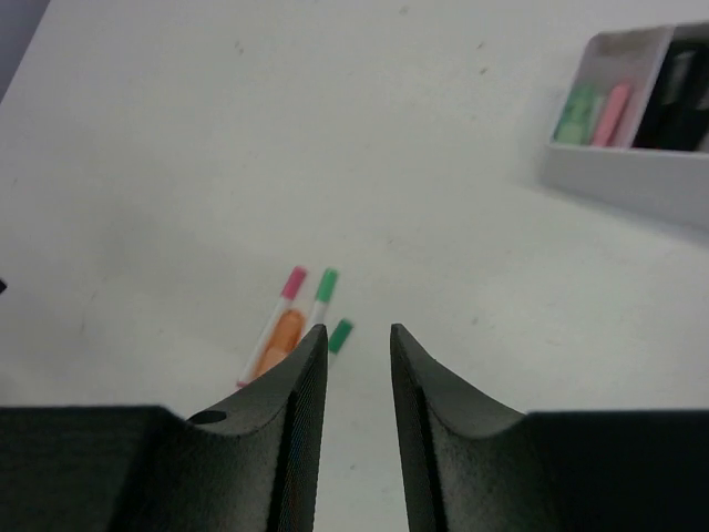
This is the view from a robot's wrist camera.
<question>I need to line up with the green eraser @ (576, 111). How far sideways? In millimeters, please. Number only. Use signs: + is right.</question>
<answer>158</answer>
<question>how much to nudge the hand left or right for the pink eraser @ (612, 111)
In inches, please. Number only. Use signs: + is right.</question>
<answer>6.9</answer>
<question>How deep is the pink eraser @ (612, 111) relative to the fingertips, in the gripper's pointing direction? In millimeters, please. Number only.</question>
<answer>197</answer>
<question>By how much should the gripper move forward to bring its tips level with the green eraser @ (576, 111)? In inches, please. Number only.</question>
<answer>8.4</answer>
